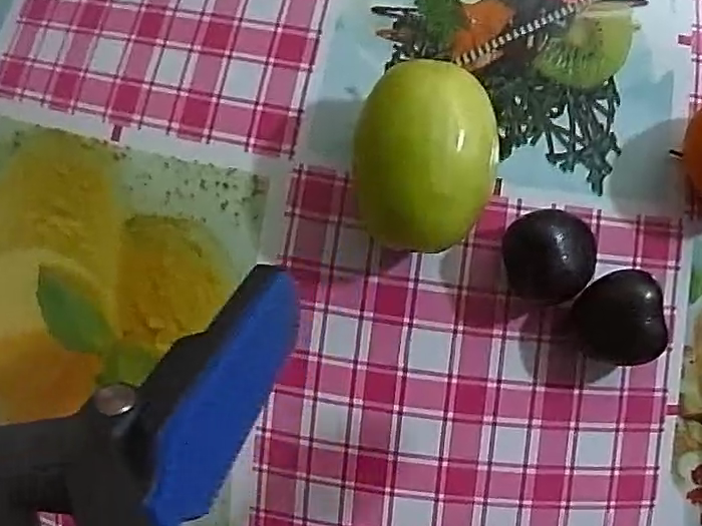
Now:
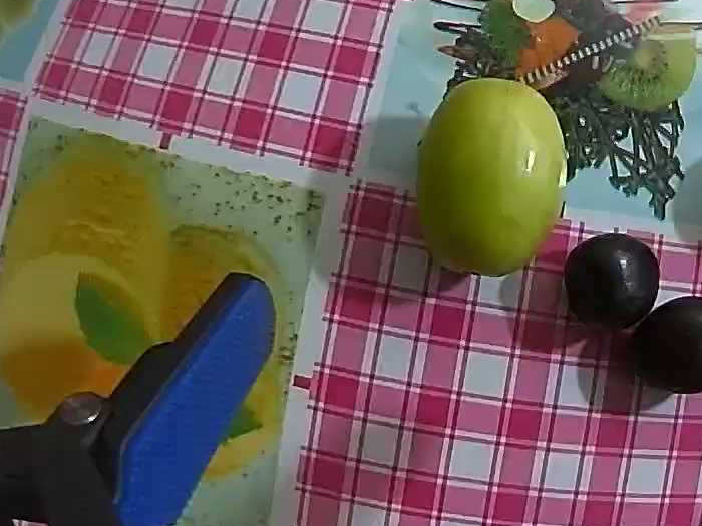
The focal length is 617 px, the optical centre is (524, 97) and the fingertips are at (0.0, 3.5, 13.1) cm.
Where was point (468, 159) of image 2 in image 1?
[402, 139]
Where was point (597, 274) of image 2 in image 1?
[534, 249]
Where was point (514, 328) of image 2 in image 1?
[456, 304]
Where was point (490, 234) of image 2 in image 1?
[422, 211]
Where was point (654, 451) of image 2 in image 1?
[601, 424]
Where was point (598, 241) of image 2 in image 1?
[534, 217]
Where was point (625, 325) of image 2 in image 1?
[563, 299]
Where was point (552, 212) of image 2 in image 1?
[484, 189]
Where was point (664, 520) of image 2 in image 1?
[615, 493]
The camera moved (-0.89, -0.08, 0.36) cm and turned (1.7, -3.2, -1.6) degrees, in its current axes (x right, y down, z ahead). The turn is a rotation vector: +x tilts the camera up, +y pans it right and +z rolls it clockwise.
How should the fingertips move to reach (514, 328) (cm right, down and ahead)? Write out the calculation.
Same point in image 1: (456, 304)
Lens distortion: too large to triangulate
Depth ~ 16.6 cm
Right of the camera ~ -0.3 cm
Down from the camera ~ 6.5 cm
From the fingertips = (right, down, depth) - fingertips = (-0.3, 6.5, 16.6) - (0.0, 3.5, 13.1) = (-0.3, 3.0, 3.5) cm
If I closed now, would that point be between the fingertips? no
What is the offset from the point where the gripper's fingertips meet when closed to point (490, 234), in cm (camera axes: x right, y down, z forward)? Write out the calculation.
Same point in image 1: (422, 211)
Lens distortion: small
Without the rotation = (422, 211) rotated by (-1.7, 3.2, 1.6) degrees = (453, 227)
Shift in x = 453 - 490 = -37 px
Pixels from centre = 453 - 524 = -71 px
Depth = (focal length * move right - pixels from centre * move ahead) / shift = (617 * (-0.89) - (-71) * 0.36) / (-37) = (-549.13 - (-25.56)) / (-37) = -523.57 / (-37) = 14.2 cm
Right of the camera = (x - centre x) * depth / focal length = (490 - 524) * 14.2 / 617 = -0.8 cm
Down from the camera = (y - centre y) * depth / focal length = (234 - 97) * 14.2 / 617 = 3.2 cm
From the fingertips = (right, down, depth) - fingertips = (-0.8, 3.2, 14.2) - (0.0, 3.5, 13.1) = (-0.8, -0.3, 1.1) cm
If I closed now, would that point be between the fingertips? maybe
